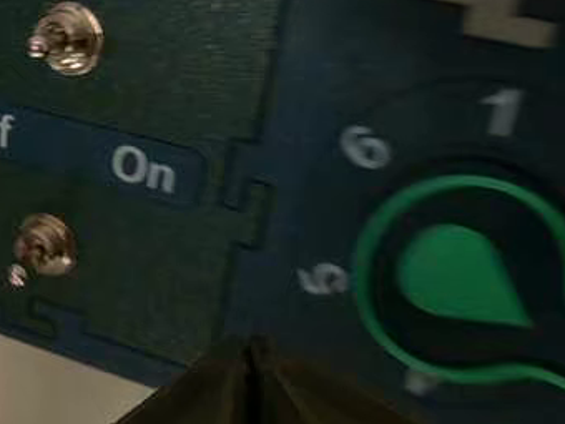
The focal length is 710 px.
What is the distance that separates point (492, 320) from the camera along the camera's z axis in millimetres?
141

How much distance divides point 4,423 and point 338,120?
0.24 meters

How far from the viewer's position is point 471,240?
0.452ft

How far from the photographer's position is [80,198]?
0.584 ft

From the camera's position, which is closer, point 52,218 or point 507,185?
point 507,185

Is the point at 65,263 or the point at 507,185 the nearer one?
the point at 507,185

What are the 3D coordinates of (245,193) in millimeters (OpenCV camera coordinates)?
(-9, -4, 168)

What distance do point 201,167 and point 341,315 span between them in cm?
4.8

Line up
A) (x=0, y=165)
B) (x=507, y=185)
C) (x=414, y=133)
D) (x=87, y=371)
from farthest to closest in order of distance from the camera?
1. (x=87, y=371)
2. (x=0, y=165)
3. (x=414, y=133)
4. (x=507, y=185)

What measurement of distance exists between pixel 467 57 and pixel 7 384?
25.1 cm

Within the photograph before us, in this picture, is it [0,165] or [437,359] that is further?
[0,165]

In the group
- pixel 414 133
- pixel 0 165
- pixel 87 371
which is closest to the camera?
pixel 414 133

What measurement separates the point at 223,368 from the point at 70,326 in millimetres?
85

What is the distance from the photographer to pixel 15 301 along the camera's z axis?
0.19 m

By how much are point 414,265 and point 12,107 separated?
107mm

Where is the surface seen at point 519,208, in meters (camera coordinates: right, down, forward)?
(0.044, 0.000, 0.138)

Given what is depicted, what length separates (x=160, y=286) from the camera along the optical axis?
7.04 inches

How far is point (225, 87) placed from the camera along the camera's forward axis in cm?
16.3

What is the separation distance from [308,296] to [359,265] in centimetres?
3.0

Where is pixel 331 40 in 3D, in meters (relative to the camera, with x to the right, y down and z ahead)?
(0.010, -0.037, 0.156)

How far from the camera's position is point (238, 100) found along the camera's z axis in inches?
6.41

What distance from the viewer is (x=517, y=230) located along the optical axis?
13.9 cm

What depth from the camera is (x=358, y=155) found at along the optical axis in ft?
0.53
